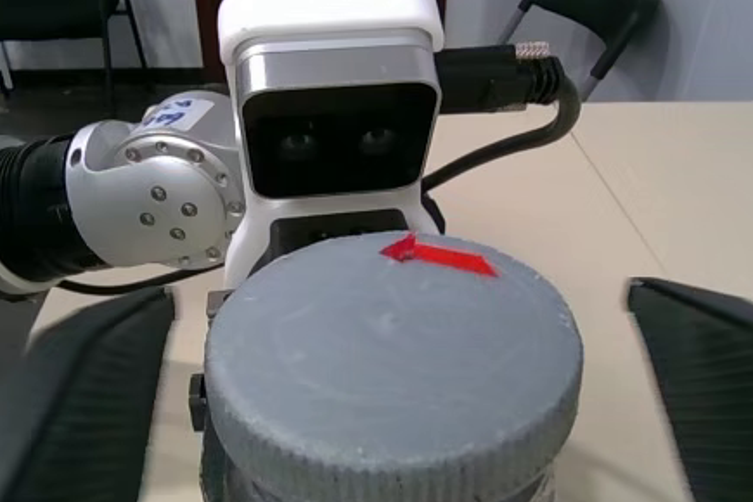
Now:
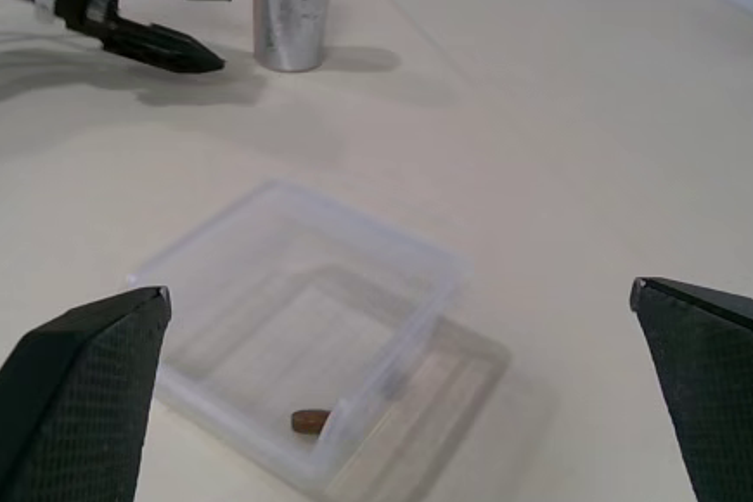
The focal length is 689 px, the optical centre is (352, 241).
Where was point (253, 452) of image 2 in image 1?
out of view
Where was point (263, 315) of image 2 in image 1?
out of view
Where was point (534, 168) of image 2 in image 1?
hidden
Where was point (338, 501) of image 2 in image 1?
out of view
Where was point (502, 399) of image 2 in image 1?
out of view
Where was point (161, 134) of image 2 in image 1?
hidden
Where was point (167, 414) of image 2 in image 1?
out of view
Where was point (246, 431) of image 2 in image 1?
out of view
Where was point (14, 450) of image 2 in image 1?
on the gripper
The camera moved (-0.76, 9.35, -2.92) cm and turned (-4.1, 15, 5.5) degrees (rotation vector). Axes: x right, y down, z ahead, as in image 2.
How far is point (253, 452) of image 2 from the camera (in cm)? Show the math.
In image 1: out of view, so can't triangulate
Depth by eye ≈ 26.2 cm
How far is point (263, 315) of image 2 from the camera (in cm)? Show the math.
In image 1: out of view, so can't triangulate
Depth by eye ≈ 31.8 cm
